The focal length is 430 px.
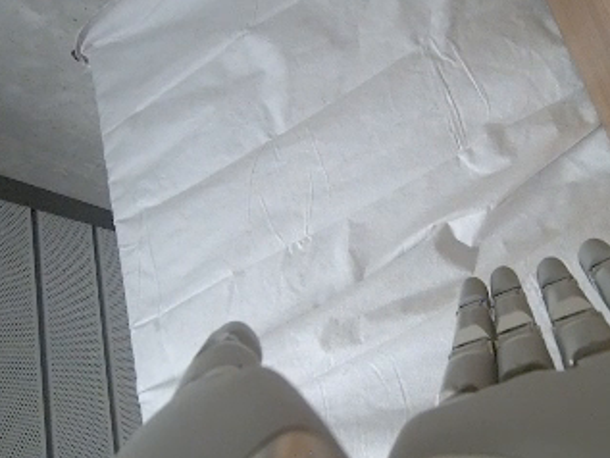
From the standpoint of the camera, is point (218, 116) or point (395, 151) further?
point (218, 116)

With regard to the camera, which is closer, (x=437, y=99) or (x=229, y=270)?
(x=437, y=99)

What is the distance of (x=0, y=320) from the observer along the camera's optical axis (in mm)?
1424

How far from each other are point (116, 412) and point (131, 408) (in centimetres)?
5.2

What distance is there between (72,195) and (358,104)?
134.2 centimetres

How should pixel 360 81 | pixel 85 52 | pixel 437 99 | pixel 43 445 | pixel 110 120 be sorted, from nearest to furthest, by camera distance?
pixel 437 99, pixel 360 81, pixel 110 120, pixel 85 52, pixel 43 445

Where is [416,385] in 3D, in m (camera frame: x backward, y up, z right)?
(-0.590, -0.212, 0.164)

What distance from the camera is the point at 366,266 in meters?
0.67

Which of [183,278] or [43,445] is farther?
[43,445]

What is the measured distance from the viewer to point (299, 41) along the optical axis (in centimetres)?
84.4

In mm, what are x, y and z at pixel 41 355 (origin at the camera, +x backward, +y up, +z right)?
(-1458, -353, -744)

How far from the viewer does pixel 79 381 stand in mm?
1509

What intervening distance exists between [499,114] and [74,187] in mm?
1521

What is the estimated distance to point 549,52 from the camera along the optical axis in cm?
59.7

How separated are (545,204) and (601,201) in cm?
7.3

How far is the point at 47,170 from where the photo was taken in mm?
1617

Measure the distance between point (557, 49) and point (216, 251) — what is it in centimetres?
64.0

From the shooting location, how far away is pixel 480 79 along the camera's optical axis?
0.64 m

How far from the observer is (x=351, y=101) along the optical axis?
29.61 inches

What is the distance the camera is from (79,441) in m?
1.43

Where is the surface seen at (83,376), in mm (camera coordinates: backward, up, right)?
(-1526, -438, -669)

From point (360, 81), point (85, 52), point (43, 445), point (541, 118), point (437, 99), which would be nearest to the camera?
point (541, 118)

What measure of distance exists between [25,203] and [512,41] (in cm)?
155.3
